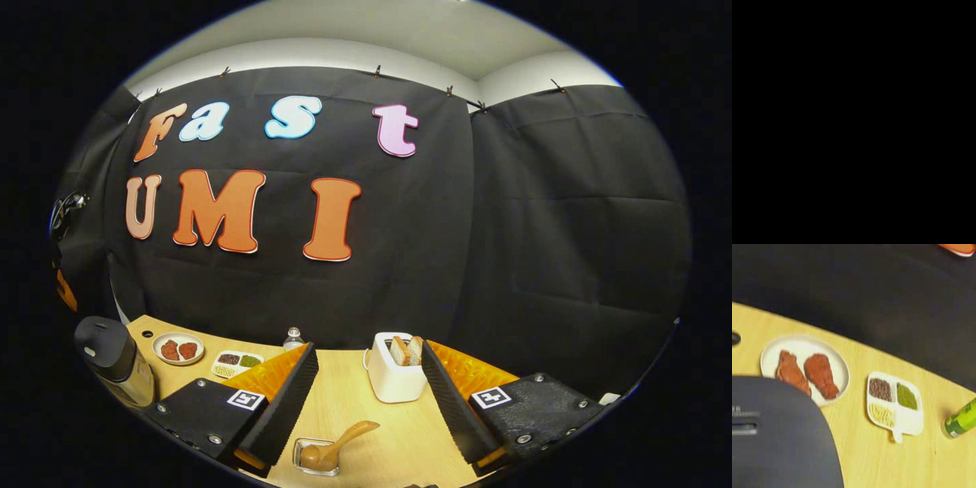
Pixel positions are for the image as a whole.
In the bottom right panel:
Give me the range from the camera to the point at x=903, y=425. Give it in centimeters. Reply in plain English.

The camera sees the point at x=903, y=425 at a depth of 58 centimeters.

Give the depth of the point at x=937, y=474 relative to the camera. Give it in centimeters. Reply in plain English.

Seen from the camera, the point at x=937, y=474 lies at a depth of 54 centimeters.

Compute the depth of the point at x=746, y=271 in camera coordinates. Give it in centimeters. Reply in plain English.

The camera is separated from the point at x=746, y=271 by 61 centimeters.

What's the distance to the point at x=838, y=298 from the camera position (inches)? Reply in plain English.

From the viewpoint of this photo, the point at x=838, y=298 is 25 inches away.

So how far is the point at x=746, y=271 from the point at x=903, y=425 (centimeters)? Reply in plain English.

Measured in 3D, the distance from the point at x=746, y=271 to the point at x=903, y=425 is 59 centimeters.

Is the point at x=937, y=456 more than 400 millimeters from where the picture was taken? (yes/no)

yes

